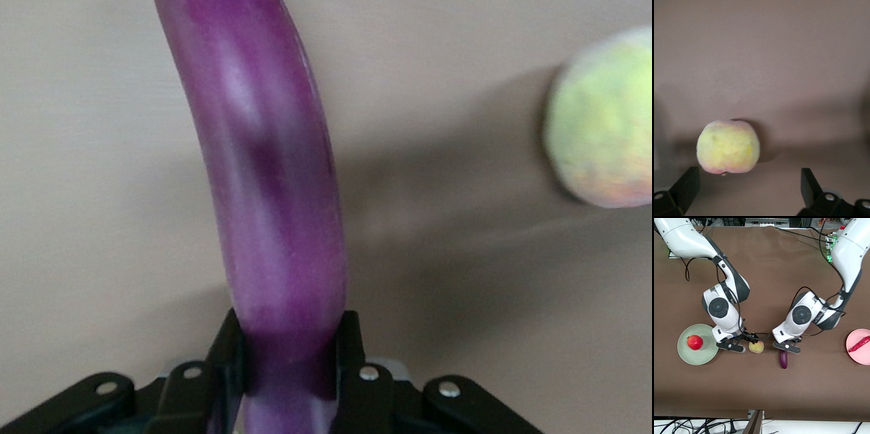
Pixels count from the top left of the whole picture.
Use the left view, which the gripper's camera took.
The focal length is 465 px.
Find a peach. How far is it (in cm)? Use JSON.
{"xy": [628, 115], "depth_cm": 15.7}
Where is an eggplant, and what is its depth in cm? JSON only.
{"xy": [259, 145], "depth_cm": 12.4}
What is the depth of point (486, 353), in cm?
22.2
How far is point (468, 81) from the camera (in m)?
0.21
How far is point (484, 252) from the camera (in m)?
0.22
